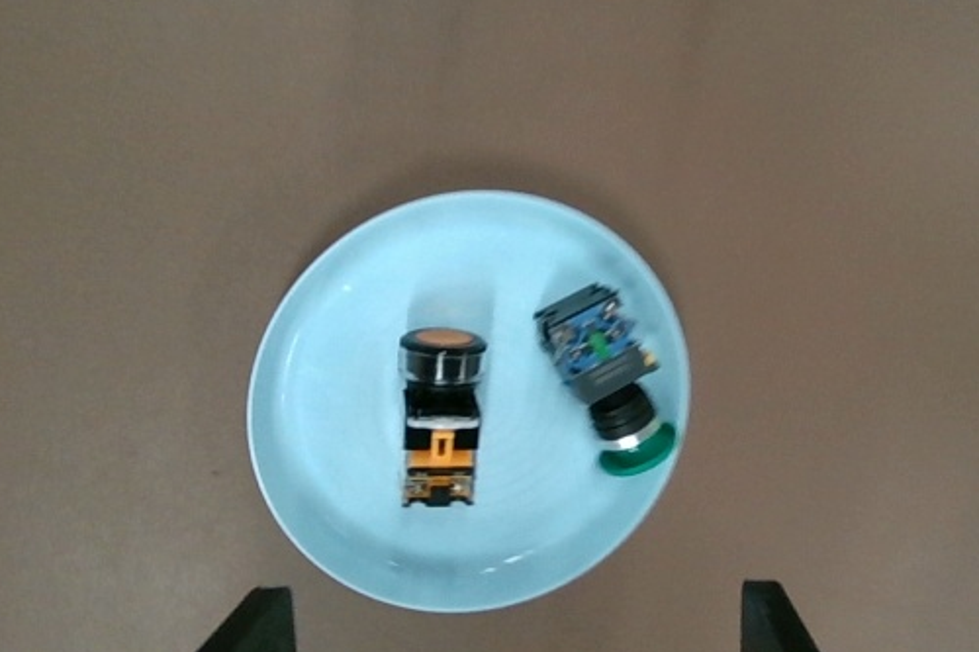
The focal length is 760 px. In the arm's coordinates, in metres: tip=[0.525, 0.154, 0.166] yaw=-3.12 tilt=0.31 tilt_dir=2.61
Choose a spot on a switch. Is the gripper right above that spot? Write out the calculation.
Switch: pixel (604, 372)
Going straight down, the gripper lands at: (449, 387)
Error right in the image ~ 0.064 m
Error up in the image ~ -0.002 m
Image right, in the arm's axes = (cos(yaw), sin(yaw)) = (cos(-3.12), sin(-3.12)) = (-1.000, -0.022)
Image up, in the arm's axes = (-sin(yaw), cos(yaw)) = (0.022, -1.000)
Move = error right * image right + error up * image up = 0.064 * (-1.000, -0.022) + (-0.002) * (0.022, -1.000) = (-0.064, 0.001) m
Goal = tip + move = (0.525, 0.154) + (-0.064, 0.001) = (0.461, 0.155) m
Length of the move = sqrt((-0.064)**2 + 0.001**2) = 0.064 m
Lined up (within 0.02 m)? 0.064 >= 0.02, so no
